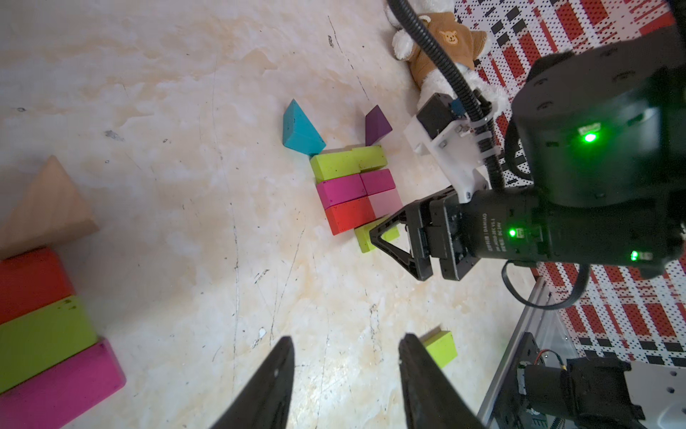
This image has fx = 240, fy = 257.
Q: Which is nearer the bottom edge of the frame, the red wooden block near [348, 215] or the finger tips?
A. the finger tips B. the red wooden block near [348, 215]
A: A. the finger tips
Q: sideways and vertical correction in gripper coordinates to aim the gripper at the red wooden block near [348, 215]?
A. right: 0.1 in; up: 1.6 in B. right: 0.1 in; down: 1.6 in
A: B. right: 0.1 in; down: 1.6 in
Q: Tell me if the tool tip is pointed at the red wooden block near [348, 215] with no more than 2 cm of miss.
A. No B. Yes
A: A. No
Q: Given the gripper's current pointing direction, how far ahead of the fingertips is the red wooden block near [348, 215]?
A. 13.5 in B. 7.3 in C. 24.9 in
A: B. 7.3 in
